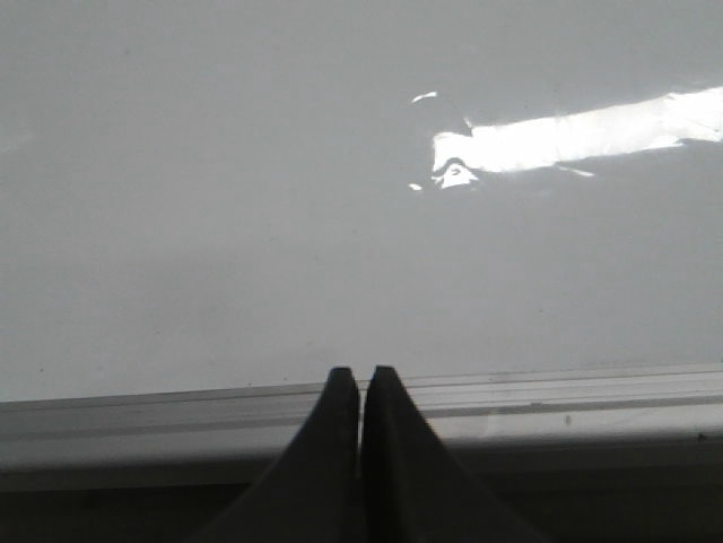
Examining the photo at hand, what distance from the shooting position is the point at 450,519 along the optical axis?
0.214 ft

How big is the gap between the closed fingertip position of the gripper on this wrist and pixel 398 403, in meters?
0.02

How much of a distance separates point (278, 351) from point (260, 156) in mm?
80

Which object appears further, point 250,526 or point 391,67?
point 391,67

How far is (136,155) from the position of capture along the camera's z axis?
228 mm

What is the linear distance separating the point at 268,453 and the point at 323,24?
0.17 m

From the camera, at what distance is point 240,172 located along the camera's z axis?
221 mm

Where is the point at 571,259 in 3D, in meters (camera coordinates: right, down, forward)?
(0.073, 0.004, 0.197)

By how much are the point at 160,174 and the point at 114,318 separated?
6.0cm

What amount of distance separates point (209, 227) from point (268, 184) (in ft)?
0.09

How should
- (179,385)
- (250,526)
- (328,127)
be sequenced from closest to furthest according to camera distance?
1. (250,526)
2. (179,385)
3. (328,127)

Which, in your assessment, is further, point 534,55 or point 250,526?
point 534,55

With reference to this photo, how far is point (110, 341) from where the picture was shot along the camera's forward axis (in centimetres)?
19.4

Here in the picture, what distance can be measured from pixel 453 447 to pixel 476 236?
0.08 m

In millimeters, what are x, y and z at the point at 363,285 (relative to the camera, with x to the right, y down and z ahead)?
(0, 13, 198)

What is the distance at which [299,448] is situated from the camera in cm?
8.1

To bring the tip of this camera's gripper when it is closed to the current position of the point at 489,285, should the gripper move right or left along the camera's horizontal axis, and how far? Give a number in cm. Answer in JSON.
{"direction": "right", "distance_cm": 4.5}

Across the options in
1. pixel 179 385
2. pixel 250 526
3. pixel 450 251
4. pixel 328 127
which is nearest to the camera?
pixel 250 526

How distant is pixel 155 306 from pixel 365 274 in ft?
0.25

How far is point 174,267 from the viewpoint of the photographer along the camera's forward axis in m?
0.21

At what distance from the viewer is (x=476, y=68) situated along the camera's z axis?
228 millimetres

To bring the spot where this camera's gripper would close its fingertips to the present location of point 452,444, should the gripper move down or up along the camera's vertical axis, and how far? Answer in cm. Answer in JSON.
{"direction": "down", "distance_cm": 2.2}

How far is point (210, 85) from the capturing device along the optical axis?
0.23 metres

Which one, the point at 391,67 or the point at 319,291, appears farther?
the point at 391,67

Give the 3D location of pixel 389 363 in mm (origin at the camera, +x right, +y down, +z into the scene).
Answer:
(9, 37, 181)

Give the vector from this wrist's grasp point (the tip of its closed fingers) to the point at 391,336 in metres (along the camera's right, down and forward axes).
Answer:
(0.010, -0.004, 0.071)

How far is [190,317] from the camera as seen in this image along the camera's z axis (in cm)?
19.7
